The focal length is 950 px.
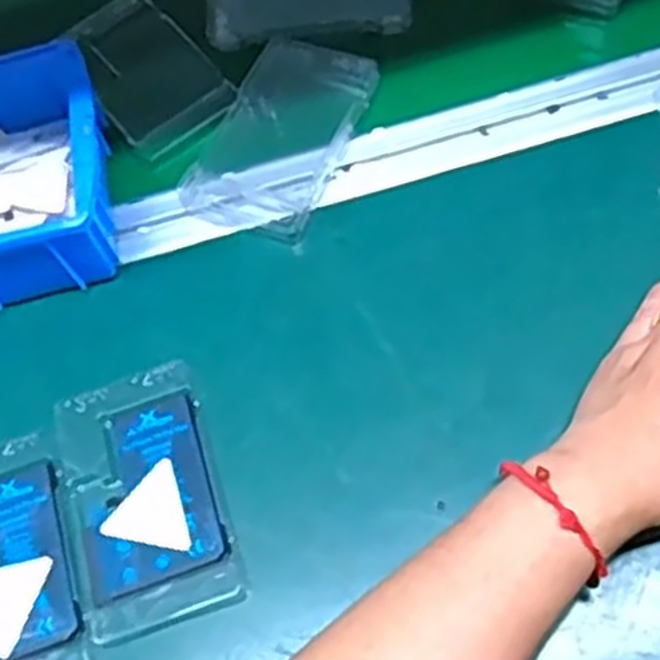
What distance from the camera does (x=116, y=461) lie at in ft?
1.608

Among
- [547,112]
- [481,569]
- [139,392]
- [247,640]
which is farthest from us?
[547,112]

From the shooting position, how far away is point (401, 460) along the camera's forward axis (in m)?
0.475

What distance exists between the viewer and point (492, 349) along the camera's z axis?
491 millimetres

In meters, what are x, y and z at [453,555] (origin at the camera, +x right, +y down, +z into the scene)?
(0.052, 0.094, 0.398)

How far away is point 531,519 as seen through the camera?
397 mm

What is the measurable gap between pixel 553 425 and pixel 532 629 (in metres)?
0.119

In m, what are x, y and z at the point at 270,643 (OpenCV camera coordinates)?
(-0.027, 0.145, 0.448)

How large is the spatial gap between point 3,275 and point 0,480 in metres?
0.107

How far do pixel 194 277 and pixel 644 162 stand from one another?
10.19 inches

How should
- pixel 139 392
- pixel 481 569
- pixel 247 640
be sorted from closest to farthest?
1. pixel 481 569
2. pixel 247 640
3. pixel 139 392

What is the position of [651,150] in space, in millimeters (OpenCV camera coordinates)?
(181, -101, 523)

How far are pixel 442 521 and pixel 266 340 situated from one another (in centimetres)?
13.2

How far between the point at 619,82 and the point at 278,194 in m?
0.212

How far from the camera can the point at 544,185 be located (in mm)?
523

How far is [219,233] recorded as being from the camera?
1.780 ft

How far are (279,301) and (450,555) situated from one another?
0.582ft

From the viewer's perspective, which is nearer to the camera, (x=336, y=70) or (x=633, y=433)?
(x=633, y=433)

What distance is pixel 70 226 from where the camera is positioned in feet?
1.613

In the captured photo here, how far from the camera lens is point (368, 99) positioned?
0.564 metres

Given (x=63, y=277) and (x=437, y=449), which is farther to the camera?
(x=63, y=277)

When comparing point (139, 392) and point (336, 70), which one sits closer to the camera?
point (139, 392)

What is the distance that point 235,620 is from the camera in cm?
45.3
